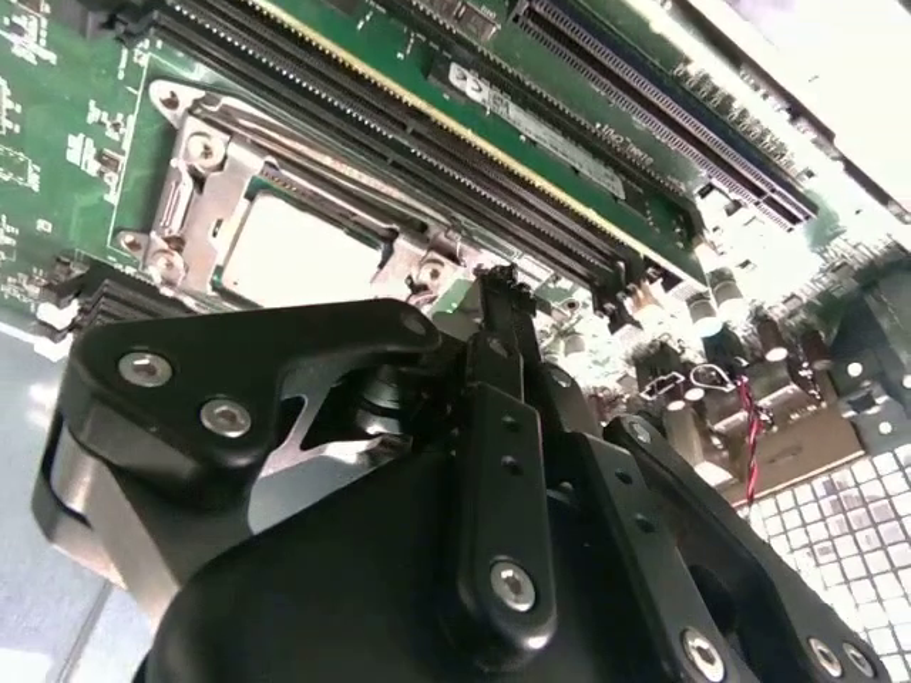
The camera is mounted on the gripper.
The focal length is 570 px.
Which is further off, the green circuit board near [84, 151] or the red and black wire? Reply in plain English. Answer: The red and black wire, I'd say.
